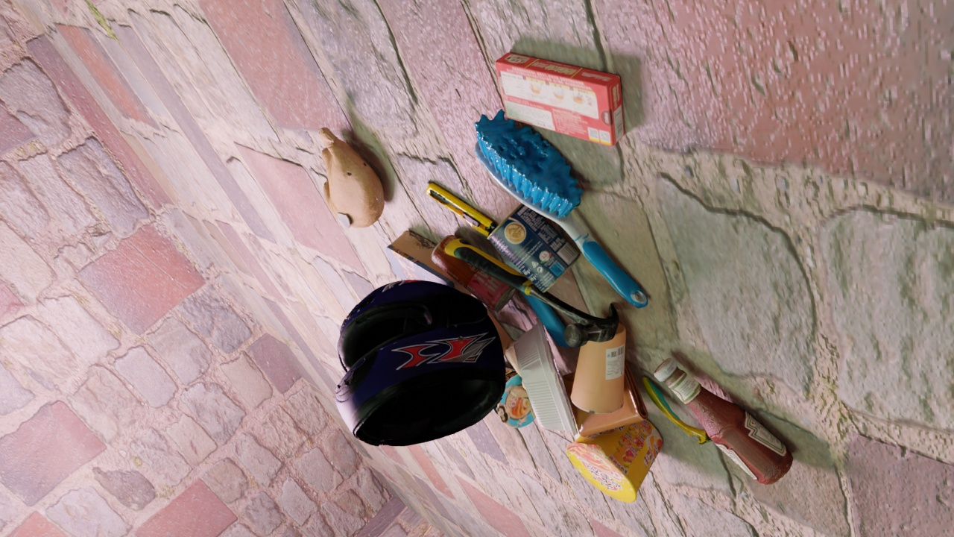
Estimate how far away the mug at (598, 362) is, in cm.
99.8
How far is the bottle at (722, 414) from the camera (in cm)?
92.3
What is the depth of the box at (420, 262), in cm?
125.2
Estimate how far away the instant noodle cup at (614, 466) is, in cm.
115.2
